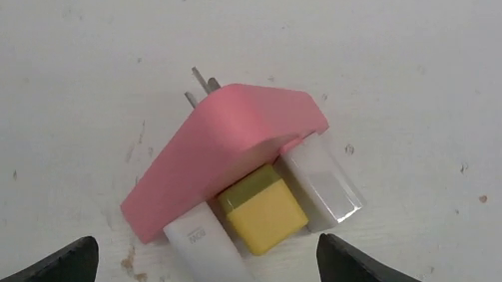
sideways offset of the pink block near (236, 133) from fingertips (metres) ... 0.01 right
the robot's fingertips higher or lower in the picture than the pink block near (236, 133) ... lower
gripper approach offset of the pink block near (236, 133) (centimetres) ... 4
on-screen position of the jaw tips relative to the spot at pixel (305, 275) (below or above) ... above
